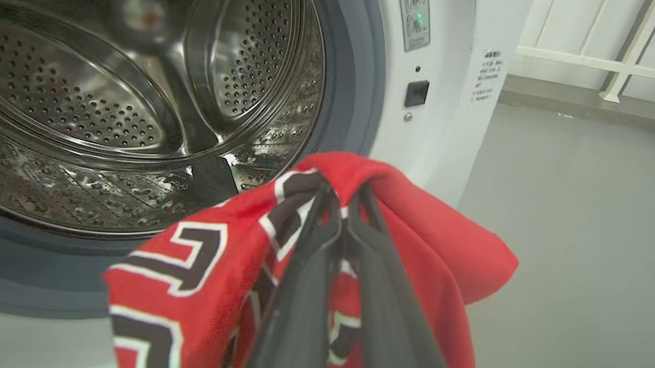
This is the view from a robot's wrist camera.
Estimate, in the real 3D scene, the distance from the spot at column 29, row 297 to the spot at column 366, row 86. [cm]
29.9
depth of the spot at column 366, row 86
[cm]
25.3
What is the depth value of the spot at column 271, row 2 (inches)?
21.6
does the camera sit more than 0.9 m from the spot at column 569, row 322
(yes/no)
No.
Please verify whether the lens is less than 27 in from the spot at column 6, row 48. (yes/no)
Yes.
